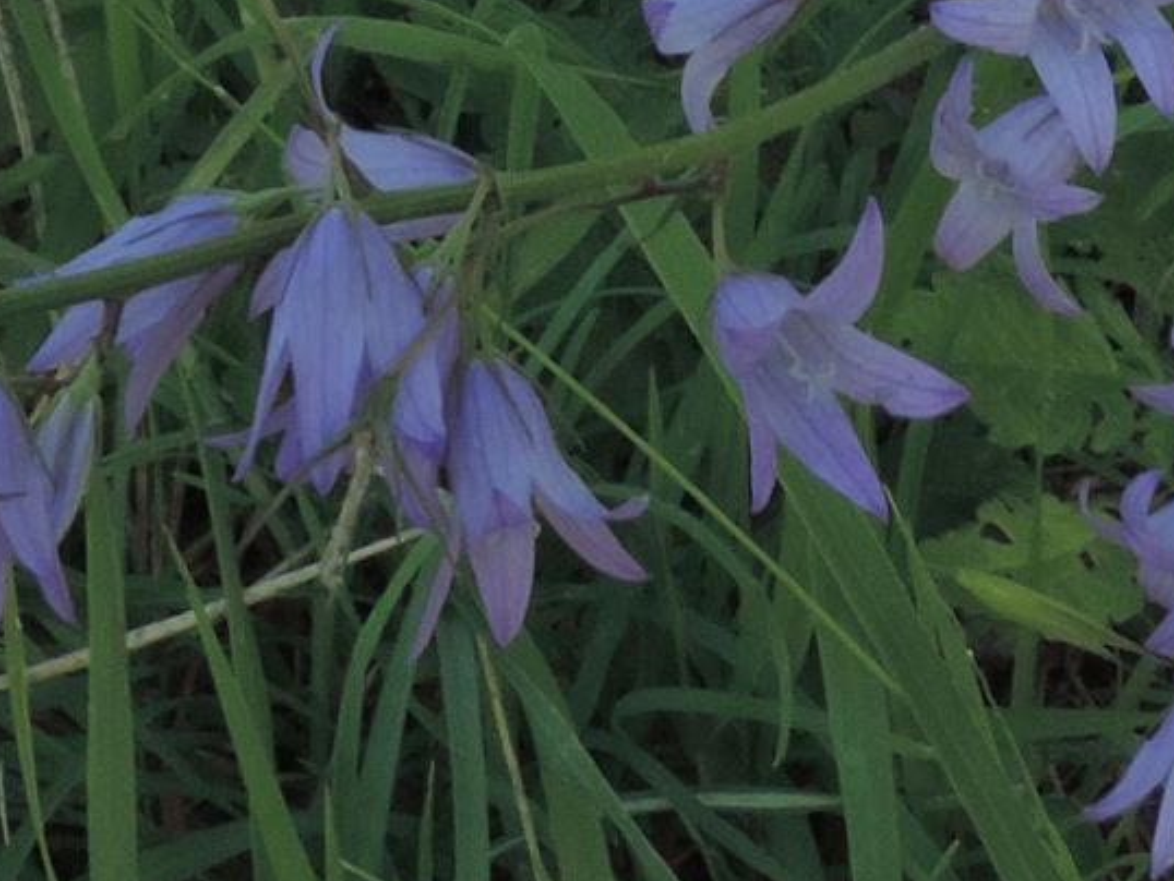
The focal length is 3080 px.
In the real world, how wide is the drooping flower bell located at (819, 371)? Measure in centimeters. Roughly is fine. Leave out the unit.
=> 2
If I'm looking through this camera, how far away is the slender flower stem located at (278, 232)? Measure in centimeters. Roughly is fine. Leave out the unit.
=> 26
